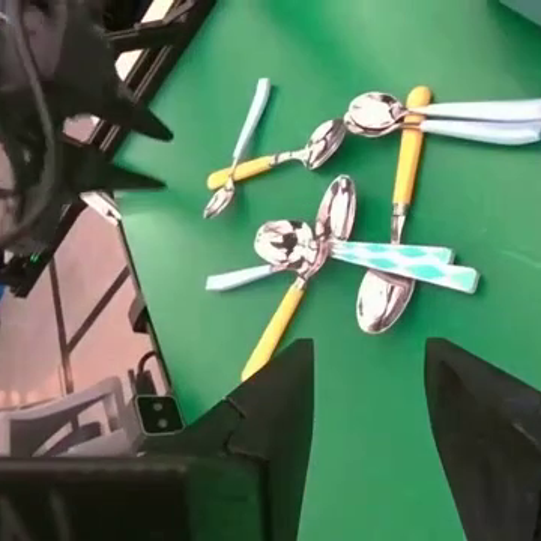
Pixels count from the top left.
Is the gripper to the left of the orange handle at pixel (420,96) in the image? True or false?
true
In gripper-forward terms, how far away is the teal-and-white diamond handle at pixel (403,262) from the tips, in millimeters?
~214 mm
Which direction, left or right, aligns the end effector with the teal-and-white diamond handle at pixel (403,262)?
right
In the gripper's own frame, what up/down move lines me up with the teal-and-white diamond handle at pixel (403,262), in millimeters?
51 mm down
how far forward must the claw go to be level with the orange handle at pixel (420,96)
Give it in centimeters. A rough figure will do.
~29 cm
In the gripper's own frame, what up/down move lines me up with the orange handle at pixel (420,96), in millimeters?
54 mm up
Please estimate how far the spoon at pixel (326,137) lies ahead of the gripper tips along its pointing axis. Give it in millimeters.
~324 mm
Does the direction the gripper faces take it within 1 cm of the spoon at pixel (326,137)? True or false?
false
